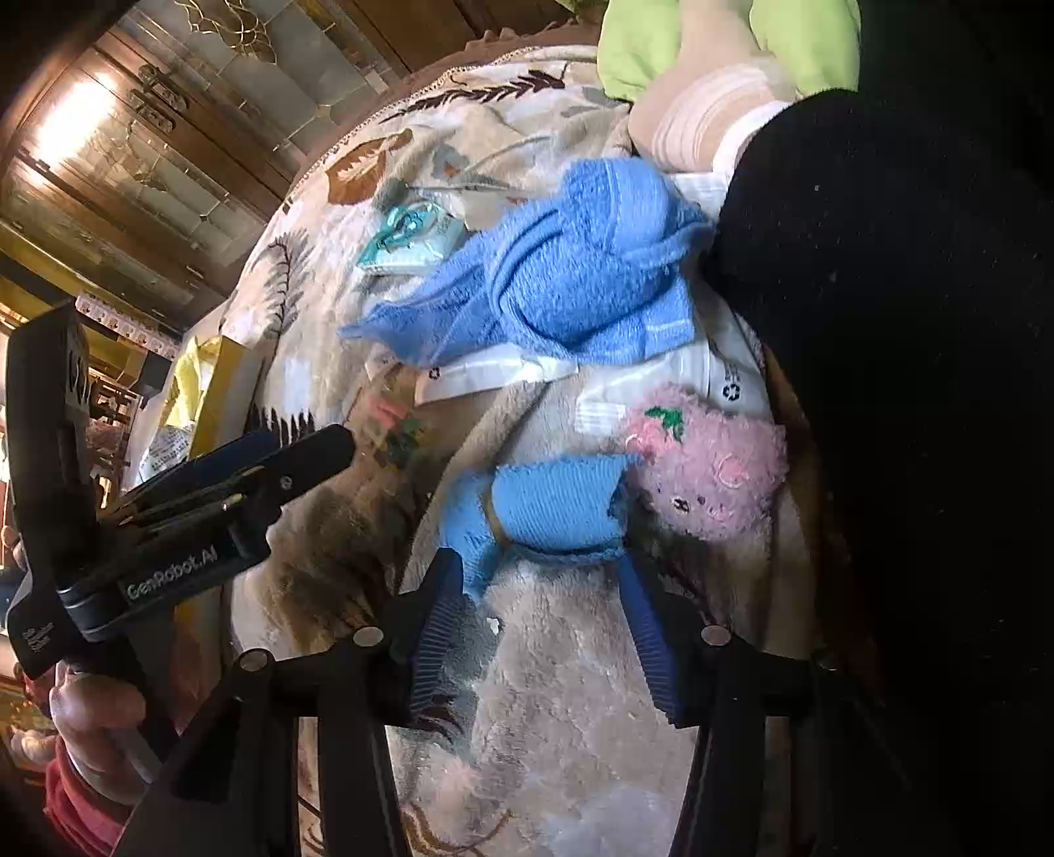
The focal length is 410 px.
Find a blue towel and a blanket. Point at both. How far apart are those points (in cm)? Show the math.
Blue towel: pixel (561, 510), depth ≈ 12.3 cm
Blanket: pixel (547, 751), depth ≈ 13.3 cm
Difference in the image plane ≈ 10.4 cm
Depth difference = 13.3 − 12.3 = 1.0 cm
Distance = √(difference in the image plane² + depth difference²) = √(10.4² + 1.0²) = 10.4 cm
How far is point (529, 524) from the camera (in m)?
0.128
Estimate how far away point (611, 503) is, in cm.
11.9
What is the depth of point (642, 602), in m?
0.093
